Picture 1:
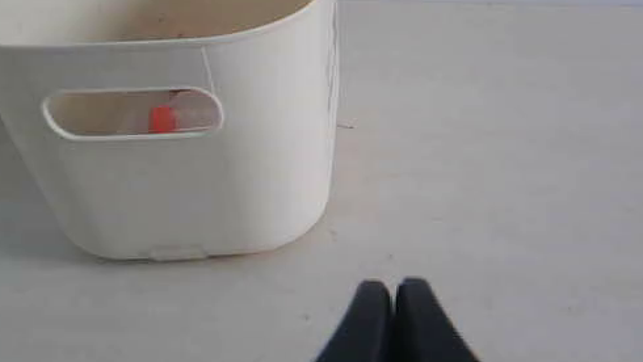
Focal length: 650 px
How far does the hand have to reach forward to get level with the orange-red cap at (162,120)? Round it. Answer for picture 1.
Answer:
35 cm
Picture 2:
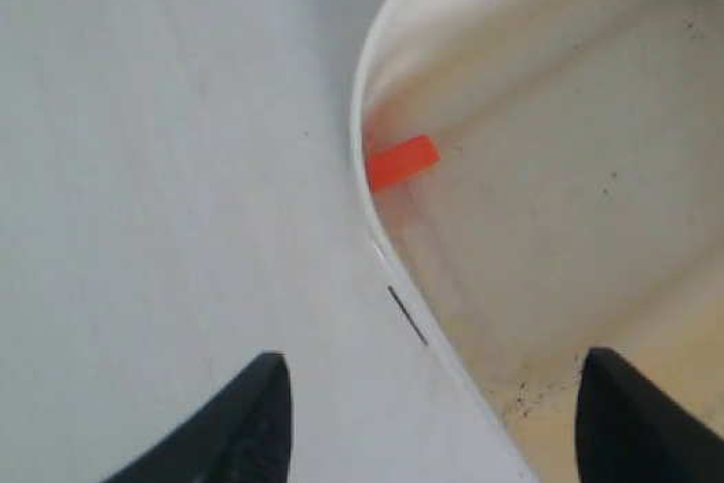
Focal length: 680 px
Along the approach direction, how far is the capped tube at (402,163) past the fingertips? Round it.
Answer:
17 cm
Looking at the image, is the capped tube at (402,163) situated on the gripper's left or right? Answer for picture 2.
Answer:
left
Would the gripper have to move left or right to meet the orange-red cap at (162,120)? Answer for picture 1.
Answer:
left
